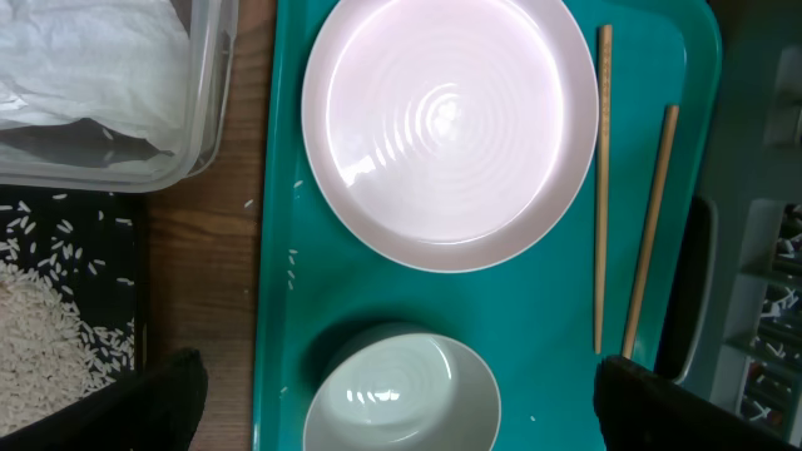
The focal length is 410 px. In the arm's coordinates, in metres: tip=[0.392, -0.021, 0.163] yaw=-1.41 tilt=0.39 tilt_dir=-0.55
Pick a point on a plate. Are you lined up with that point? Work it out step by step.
Plate: pixel (449, 104)
Where the gripper would land: (331, 237)
Gap right in the picture ~ 0.074 m
Gap up in the picture ~ 0.083 m
Picture right, in the arm's axes = (cos(yaw), sin(yaw)) = (cos(-1.41), sin(-1.41)) = (0.160, -0.987)
Picture up, in the arm's axes = (-sin(yaw), cos(yaw)) = (0.987, 0.160)
Move = gap right * picture right + gap up * picture up = 0.074 * (0.160, -0.987) + 0.083 * (0.987, 0.160) = (0.094, -0.060) m
New position = tip + move = (0.392, -0.021) + (0.094, -0.060) = (0.486, -0.081) m
Length of the move = sqrt(0.094**2 + (-0.060)**2) = 0.112 m
Lined up (within 0.02 m)? 0.112 >= 0.02, so no
